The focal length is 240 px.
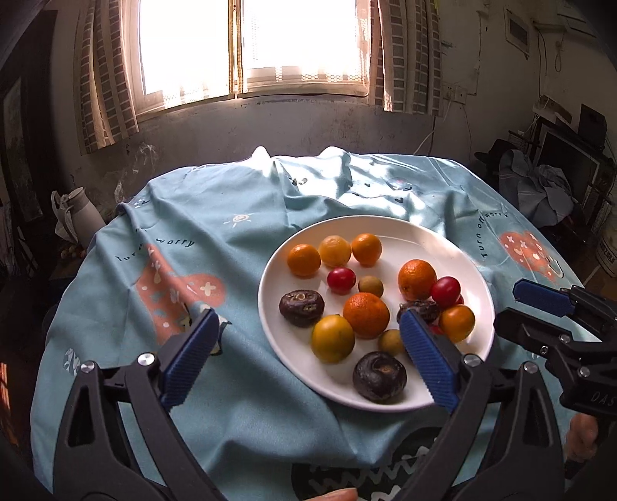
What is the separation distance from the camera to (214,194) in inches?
16.95

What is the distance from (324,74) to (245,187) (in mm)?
696

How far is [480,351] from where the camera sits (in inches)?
6.28

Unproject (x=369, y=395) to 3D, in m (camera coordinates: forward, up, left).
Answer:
(0.144, -0.110, -0.044)

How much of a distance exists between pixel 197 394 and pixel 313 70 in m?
1.040

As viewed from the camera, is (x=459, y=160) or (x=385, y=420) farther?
(x=459, y=160)

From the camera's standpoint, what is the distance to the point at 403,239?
31.0cm

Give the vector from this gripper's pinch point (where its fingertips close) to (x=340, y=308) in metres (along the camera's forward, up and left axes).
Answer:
(0.106, -0.032, -0.033)

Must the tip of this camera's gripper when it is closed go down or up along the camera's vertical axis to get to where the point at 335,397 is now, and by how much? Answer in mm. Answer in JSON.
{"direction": "down", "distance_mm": 74}

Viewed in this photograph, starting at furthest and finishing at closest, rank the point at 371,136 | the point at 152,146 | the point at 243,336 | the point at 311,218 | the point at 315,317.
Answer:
1. the point at 371,136
2. the point at 152,146
3. the point at 311,218
4. the point at 315,317
5. the point at 243,336

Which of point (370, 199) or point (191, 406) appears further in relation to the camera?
point (370, 199)

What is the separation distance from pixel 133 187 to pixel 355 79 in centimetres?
103.5

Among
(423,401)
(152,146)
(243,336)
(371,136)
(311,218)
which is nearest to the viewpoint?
(423,401)

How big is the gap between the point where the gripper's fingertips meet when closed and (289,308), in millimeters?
91

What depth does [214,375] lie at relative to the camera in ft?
0.577

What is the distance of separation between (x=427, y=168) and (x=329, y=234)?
1.256 ft

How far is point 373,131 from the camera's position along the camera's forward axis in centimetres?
96.6

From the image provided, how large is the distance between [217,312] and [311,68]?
3.130ft

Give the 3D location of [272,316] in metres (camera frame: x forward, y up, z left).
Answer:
(0.207, -0.066, 0.033)

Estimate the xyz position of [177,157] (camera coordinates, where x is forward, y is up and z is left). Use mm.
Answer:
(900, 390, 590)

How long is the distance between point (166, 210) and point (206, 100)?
0.684 meters

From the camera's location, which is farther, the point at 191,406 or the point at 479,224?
the point at 479,224

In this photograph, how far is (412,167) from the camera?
1.703ft

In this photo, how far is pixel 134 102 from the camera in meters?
0.729

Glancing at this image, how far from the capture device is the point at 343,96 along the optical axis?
85.2 centimetres

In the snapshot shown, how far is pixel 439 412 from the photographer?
0.145 meters

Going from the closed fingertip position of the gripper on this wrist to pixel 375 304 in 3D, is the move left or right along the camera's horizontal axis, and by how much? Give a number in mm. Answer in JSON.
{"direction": "right", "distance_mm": 60}
